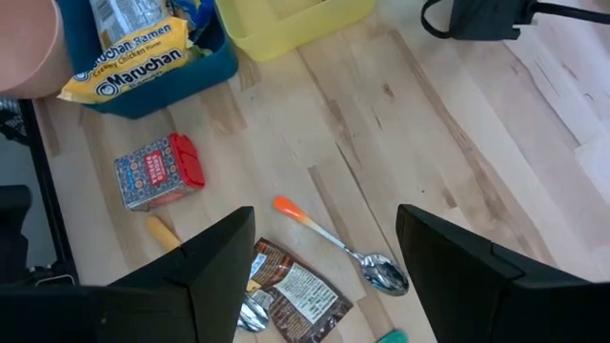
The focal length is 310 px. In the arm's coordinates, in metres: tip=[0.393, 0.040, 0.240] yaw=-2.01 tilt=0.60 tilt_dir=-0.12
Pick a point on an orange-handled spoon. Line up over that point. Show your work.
Orange-handled spoon: at (382, 272)
Going straight down, the gripper lands at: (358, 229)
Offset right in the image ≈ 0.024 m
Offset up in the image ≈ -0.044 m
Image right, in the arm's axes = (cos(yaw), sin(yaw)) = (cos(-2.01), sin(-2.01)) = (-0.425, -0.905)
Image up, in the arm's axes = (-sin(yaw), cos(yaw)) = (0.905, -0.425)
Move = offset right × image right + offset up × image up = 0.024 × (-0.425, -0.905) + (-0.044) × (0.905, -0.425) = (-0.050, -0.003) m
Goal = tip + move = (0.393, 0.040) + (-0.050, -0.003) = (0.343, 0.037) m
Distance to move = √((-0.050)² + (-0.003)²) = 0.050 m
Lined up already (within 0.02 m)? 0.050 ≥ 0.02, so no
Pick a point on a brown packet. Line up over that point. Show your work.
Brown packet: at (308, 306)
Going straight down, the gripper lands at: (358, 229)
Offset right in the image ≈ -0.055 m
Offset up in the image ≈ -0.082 m
Image right, in the arm's axes = (cos(yaw), sin(yaw)) = (cos(-2.01), sin(-2.01)) = (-0.425, -0.905)
Image up, in the arm's axes = (-sin(yaw), cos(yaw)) = (0.905, -0.425)
Move = offset right × image right + offset up × image up = -0.055 × (-0.425, -0.905) + (-0.082) × (0.905, -0.425) = (-0.051, 0.085) m
Goal = tip + move = (0.393, 0.040) + (-0.051, 0.085) = (0.342, 0.125) m
Distance to move = √((-0.051)² + 0.085²) = 0.099 m
Lined up already (within 0.02 m)? 0.099 ≥ 0.02, so no
